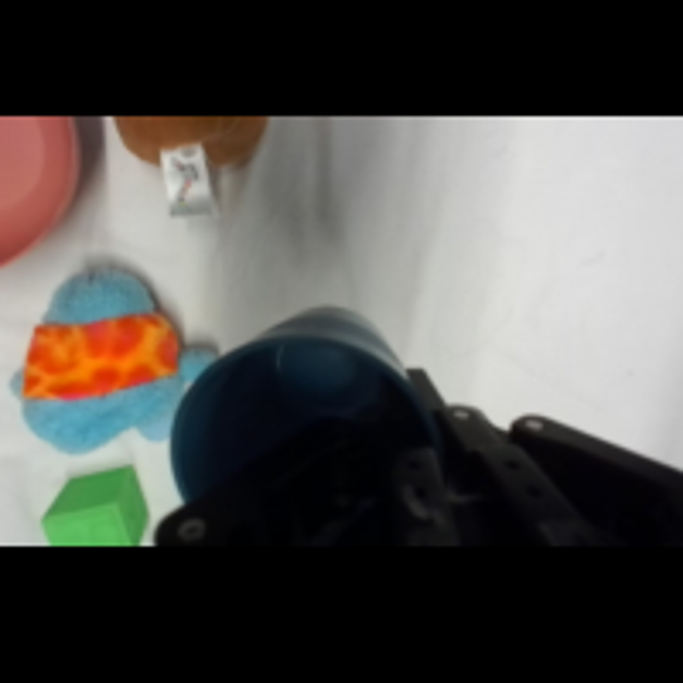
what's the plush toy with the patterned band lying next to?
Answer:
it's lying next to a cup.
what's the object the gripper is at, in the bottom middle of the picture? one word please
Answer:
cup
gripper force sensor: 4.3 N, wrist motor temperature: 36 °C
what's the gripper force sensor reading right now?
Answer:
4.3 N
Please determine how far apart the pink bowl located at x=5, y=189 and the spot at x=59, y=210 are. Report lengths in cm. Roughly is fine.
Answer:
8 cm
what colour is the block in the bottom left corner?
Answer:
the block is green.
